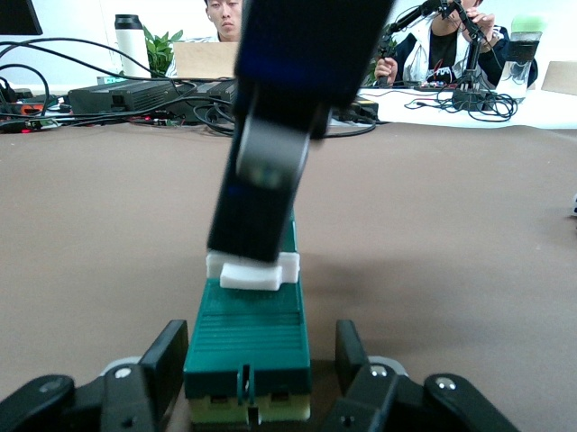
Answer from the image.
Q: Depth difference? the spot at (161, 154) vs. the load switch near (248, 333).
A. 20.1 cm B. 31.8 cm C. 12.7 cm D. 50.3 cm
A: B
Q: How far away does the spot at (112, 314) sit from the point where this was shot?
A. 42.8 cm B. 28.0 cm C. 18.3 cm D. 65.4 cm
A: C
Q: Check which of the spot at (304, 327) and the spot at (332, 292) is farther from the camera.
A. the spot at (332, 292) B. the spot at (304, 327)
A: A
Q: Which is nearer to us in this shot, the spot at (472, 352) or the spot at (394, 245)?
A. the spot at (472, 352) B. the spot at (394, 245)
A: A
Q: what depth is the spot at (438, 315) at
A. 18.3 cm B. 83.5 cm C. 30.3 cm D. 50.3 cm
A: A
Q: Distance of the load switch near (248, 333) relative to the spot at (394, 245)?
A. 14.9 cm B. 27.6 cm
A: A
